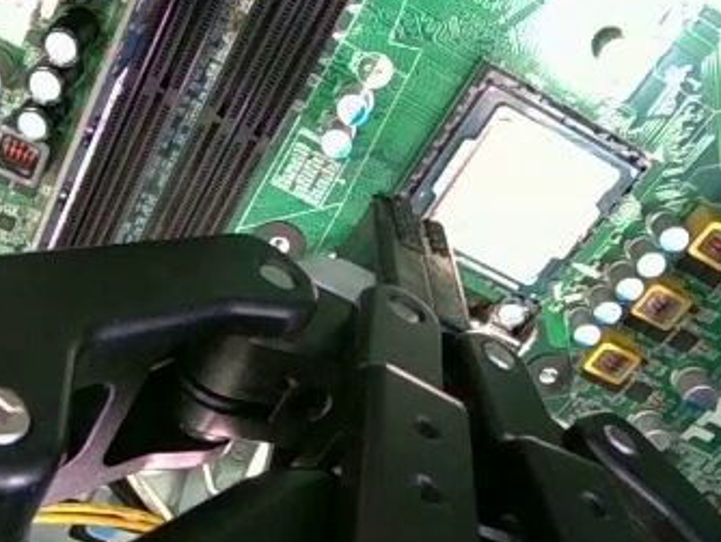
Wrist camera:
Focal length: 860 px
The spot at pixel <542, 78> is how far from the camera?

17.6 centimetres

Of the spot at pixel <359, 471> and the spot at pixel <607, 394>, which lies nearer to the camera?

the spot at pixel <359, 471>

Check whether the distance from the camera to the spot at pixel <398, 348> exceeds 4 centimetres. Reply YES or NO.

YES

